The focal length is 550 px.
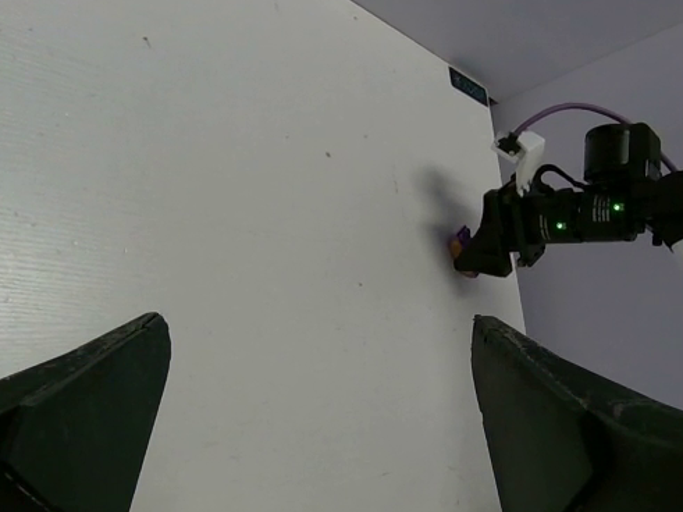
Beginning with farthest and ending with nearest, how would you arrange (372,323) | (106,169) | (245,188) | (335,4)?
(335,4)
(372,323)
(245,188)
(106,169)

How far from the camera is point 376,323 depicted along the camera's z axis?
1.862ft

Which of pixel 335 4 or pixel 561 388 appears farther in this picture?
pixel 335 4

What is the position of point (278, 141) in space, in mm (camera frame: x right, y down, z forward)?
(-60, -109, 524)

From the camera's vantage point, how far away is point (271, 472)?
0.437 m

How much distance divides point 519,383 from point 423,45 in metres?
0.735

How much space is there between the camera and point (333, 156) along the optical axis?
1.892ft

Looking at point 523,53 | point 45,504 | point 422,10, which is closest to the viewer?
point 45,504

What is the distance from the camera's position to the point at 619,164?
53.3 centimetres

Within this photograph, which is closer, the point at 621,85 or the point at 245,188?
the point at 245,188

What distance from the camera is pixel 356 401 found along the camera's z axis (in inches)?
20.56

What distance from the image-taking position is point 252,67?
520 mm

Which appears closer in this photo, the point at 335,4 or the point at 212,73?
the point at 212,73

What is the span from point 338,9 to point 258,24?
142mm

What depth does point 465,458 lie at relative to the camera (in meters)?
0.630

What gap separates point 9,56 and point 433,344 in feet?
1.598

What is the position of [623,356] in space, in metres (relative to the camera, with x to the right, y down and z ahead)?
(0.397, 0.142, 0.764)

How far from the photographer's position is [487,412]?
5.15 inches

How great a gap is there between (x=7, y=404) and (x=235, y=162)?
413mm

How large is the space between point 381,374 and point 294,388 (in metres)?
0.119

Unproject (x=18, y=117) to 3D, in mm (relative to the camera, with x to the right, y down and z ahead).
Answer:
(-213, -91, 356)

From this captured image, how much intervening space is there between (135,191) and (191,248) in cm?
6.0

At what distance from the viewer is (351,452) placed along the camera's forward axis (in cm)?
50.3
